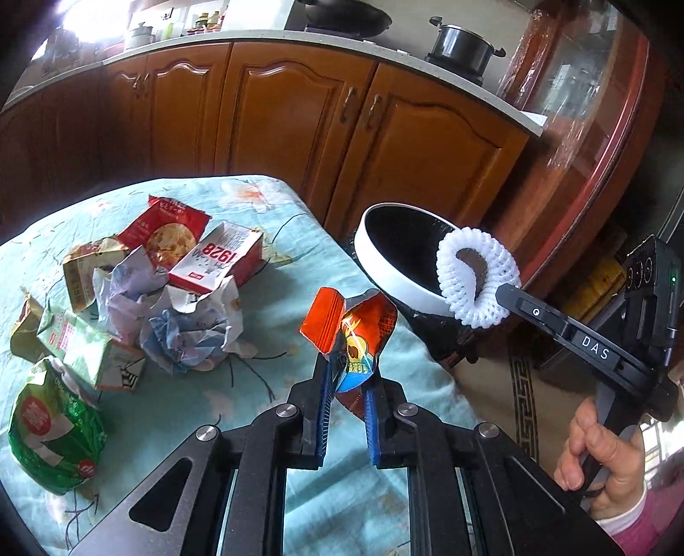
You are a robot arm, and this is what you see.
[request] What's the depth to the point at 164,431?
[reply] Around 0.122m.
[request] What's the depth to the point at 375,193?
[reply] Around 0.700m.
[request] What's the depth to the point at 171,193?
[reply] Around 0.289m.
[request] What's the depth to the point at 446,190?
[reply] Around 0.641m.
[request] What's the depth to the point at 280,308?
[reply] Around 0.221m.
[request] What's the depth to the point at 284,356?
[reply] Around 0.190m.
